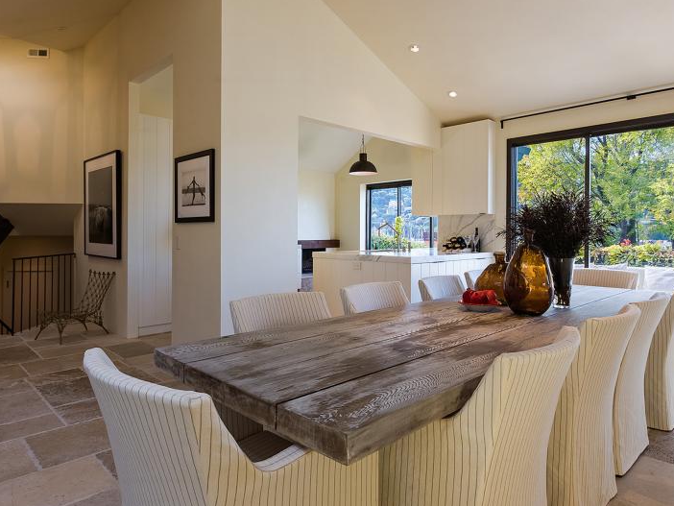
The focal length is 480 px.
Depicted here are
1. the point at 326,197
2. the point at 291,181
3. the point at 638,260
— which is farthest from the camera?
the point at 326,197

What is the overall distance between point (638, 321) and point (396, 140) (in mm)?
3764

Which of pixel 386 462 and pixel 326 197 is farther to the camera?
pixel 326 197

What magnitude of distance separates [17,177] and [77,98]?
121cm

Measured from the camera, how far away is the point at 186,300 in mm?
4036

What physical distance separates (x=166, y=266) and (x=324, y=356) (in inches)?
164

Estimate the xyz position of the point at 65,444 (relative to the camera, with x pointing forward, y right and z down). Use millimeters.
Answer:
(2558, -1466, 1033)

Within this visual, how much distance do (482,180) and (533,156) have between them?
2.02ft

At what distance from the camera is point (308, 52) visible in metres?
4.29

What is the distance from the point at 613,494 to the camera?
6.88 feet

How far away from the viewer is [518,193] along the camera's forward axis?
18.8 ft

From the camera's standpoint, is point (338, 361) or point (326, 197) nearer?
point (338, 361)

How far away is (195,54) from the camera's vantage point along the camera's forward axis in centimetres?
392

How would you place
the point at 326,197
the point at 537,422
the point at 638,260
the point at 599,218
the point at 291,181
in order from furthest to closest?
the point at 326,197 → the point at 638,260 → the point at 291,181 → the point at 599,218 → the point at 537,422

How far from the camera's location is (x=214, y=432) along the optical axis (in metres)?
0.89

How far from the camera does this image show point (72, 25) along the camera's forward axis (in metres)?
5.23

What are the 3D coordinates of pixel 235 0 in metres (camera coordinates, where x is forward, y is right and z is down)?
(3.72, -0.78, -1.93)

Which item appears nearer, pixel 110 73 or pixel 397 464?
pixel 397 464

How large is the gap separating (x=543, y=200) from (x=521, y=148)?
312 cm

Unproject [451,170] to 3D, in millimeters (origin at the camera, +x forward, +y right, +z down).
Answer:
(6016, 1419, -1020)

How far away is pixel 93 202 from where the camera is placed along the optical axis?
18.5 ft

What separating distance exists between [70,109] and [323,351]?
5.84 metres

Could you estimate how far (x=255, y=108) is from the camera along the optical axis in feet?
12.6
